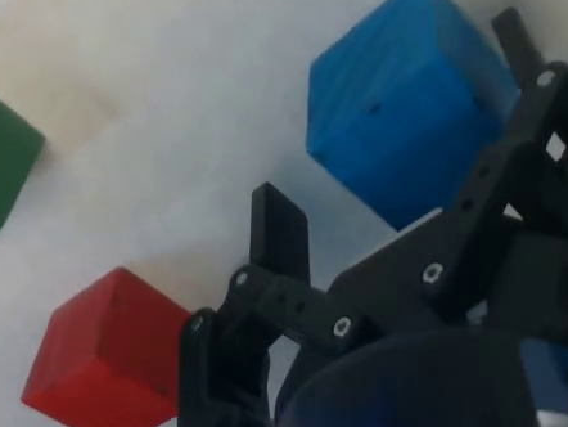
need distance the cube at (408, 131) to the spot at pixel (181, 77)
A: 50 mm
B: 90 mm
B: 90 mm
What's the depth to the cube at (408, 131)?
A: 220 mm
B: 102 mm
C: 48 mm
A: 220 mm
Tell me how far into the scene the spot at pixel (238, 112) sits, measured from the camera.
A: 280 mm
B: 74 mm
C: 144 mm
A: 280 mm
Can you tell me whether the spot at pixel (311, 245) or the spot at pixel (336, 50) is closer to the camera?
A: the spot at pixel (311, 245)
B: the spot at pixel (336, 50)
B: the spot at pixel (336, 50)
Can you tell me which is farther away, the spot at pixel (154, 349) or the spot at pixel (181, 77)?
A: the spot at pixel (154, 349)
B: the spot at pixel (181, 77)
A: the spot at pixel (154, 349)
